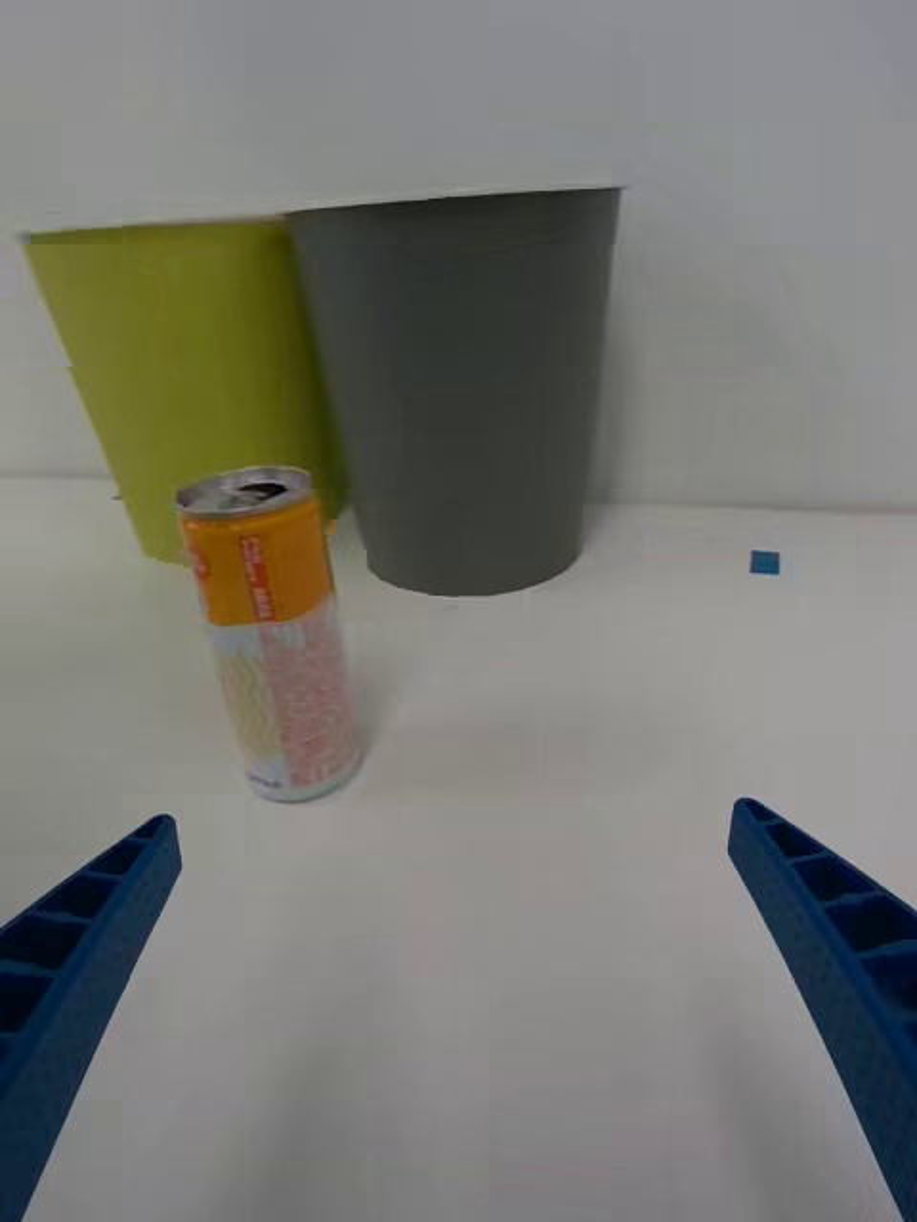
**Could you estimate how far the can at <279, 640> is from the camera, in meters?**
Looks like 0.279 meters.

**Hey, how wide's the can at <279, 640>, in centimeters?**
Approximately 4.9 centimeters.

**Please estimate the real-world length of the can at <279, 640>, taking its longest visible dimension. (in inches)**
I'd guess 5.4 inches.

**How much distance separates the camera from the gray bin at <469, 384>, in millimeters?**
Estimated at 410 millimeters.

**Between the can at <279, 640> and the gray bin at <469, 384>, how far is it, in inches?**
Approximately 7.9 inches.

